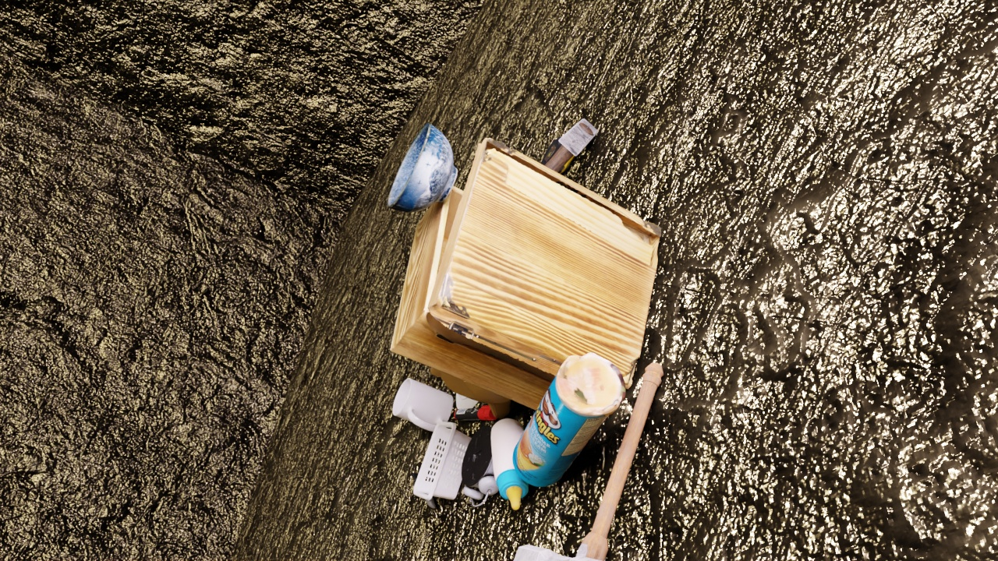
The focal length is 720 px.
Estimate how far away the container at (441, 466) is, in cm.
119.4
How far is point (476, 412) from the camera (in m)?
1.20
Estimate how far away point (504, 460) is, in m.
0.96
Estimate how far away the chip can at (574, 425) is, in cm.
83.1
